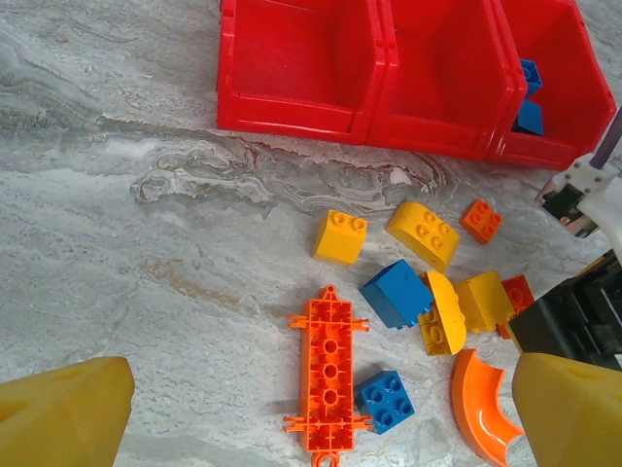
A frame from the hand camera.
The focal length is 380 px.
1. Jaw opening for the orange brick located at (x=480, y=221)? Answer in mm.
32
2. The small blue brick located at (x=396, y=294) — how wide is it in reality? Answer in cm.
4.2
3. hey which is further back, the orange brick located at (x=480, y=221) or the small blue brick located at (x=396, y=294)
orange brick
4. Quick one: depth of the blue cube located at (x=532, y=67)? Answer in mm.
396
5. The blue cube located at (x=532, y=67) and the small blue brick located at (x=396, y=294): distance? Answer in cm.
30.1
